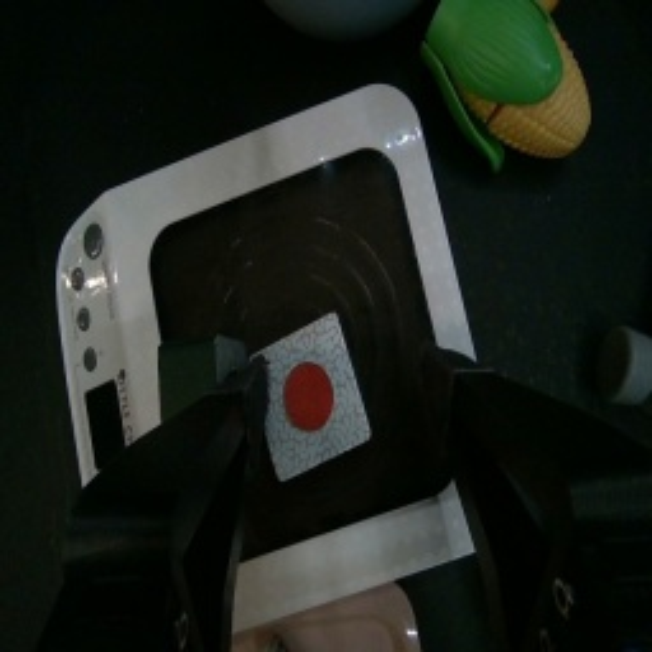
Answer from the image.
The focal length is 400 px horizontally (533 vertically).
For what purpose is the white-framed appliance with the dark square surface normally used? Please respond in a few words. Heating or cooking food, or pretend cooking if a toy.
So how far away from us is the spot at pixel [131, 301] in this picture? 177 mm
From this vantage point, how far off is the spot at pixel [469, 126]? 186 mm
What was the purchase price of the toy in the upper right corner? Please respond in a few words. The photo cannot show its price.
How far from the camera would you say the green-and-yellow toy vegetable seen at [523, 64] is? 169 mm
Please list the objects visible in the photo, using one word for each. Stove, corn, tile, block, gripper
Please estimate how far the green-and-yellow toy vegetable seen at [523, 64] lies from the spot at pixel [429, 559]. 160 mm
